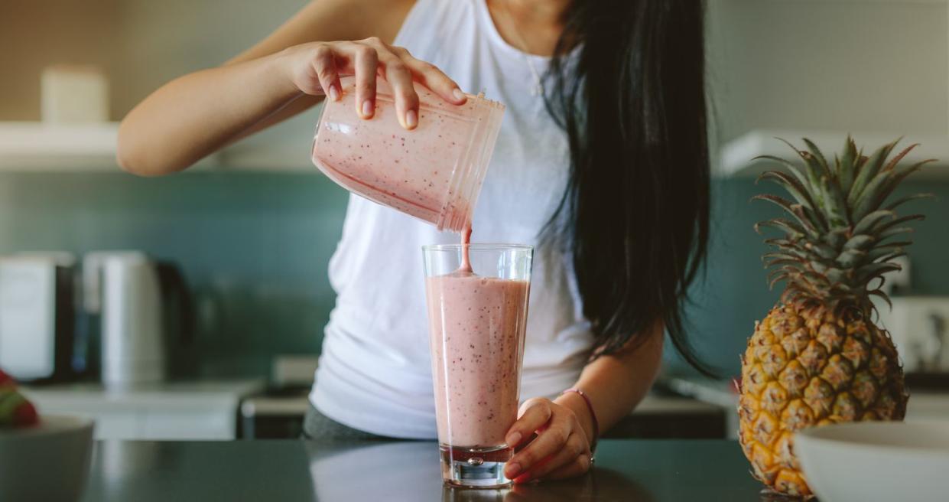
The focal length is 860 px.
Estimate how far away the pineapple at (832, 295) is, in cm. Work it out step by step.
Endpoints: (846, 141), (812, 496)
Actual size ≈ 31.8 cm
Size in pixels = √((846 - 812)² + (496 - 141)²) = 357 px
Distance from the camera = focal length · actual size / size in pixels = 860 · 31.8 / 357 = 76.6 cm
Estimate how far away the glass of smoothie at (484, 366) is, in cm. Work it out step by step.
Endpoints: (477, 243), (477, 488)
Actual size ≈ 22.5 cm
Size in pixels = 488 - 243 = 245 px
Distance from the camera = focal length · actual size / size in pixels = 860 · 22.5 / 245 = 79.0 cm
